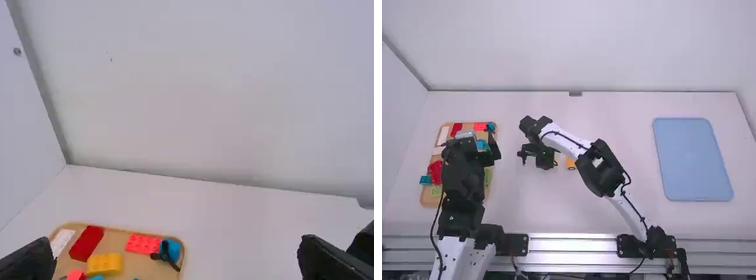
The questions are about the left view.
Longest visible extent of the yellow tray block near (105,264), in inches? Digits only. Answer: 2
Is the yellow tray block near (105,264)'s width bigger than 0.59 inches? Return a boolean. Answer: True
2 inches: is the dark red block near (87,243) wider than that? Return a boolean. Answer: False
